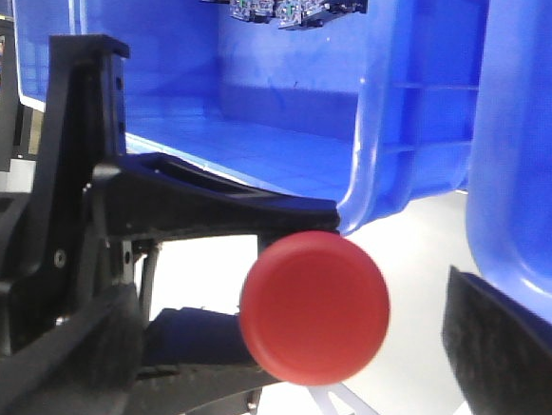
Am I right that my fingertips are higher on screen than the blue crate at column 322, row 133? No.
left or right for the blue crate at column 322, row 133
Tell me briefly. Pretty sure it's right.
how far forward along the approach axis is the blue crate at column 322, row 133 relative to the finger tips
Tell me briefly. That'd be 13.3 in.
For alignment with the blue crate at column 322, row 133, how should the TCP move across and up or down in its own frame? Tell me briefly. Shift 1.3 in right and 1.6 in down.
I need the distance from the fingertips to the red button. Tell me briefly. 0.2 in from the fingertips.
